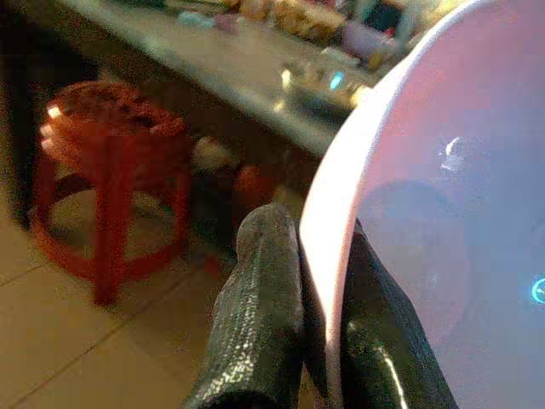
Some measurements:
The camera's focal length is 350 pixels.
Query: Find the distance between the spot at pixel <108, 333> and the camera. Use inches. No need to be exact. Number only.
Result: 33
Query: Along the viewing direction, how far away is the spot at pixel <464, 210>, in inches? No need to be exact. Number only.
Result: 5
Query: Which is more close to camera, the spot at pixel <52, 291> or the spot at pixel <318, 248>?
Result: spot at pixel <318, 248>
Query: If I drew a straight line from the spot at pixel <318, 248> to the spot at pixel <191, 267>, how long would it be, in inches? No need to be exact. Number only.
Result: 43
Query: In this photo, does the spot at pixel <324, 325> lie less than 1 inch from the point the shot was taken from?
Result: No
Query: Is the spot at pixel <191, 267> less than 84 inches from the camera?
Result: Yes
Query: Give me the range from the camera to the spot at pixel <178, 298>. Use inches. No need to be exact. Number only.
Result: 39
